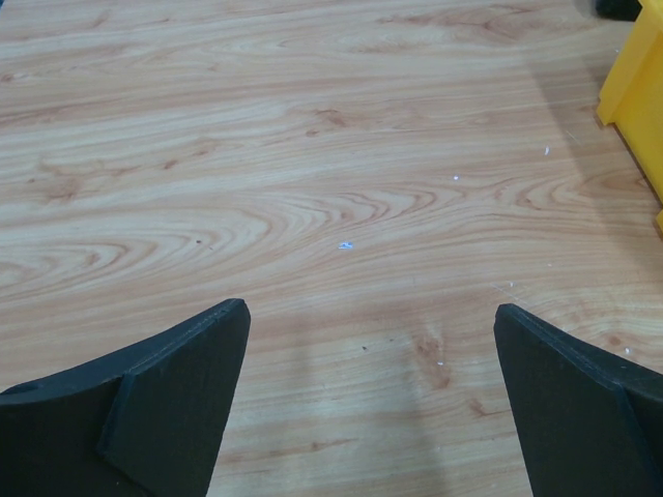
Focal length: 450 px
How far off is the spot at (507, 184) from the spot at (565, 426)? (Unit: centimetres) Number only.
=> 19.9
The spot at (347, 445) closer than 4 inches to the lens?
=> No.
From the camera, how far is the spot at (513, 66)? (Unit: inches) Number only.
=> 12.7
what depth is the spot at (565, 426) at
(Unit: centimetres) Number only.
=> 9.1
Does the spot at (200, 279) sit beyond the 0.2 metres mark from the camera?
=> Yes.
